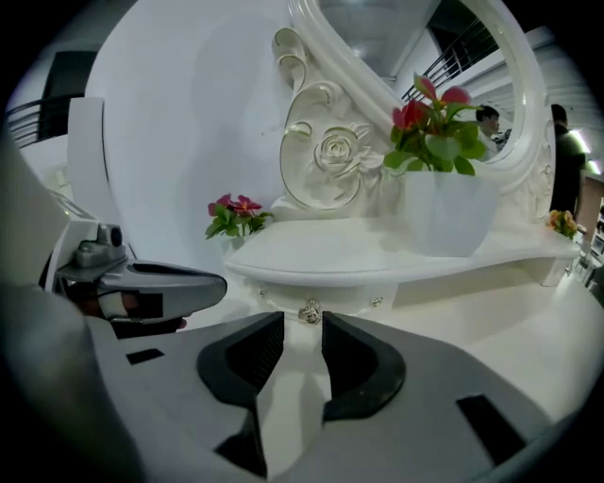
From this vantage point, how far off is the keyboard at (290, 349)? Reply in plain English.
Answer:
This photo doesn't show any keyboard.
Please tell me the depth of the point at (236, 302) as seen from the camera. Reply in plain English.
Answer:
8.1 inches, roughly.
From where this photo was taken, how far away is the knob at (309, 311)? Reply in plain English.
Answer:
It's about 5.2 inches away.
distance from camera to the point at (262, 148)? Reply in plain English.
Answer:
It's 8.7 inches away.
